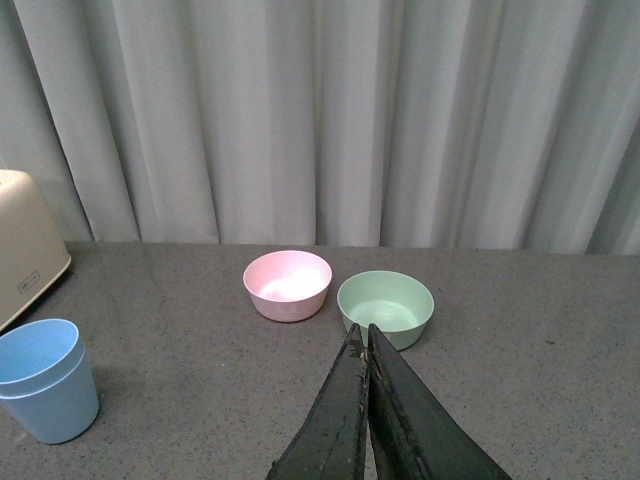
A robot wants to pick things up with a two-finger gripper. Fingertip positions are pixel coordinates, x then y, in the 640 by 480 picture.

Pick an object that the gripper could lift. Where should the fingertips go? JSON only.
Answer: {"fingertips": [[401, 364], [405, 327]]}

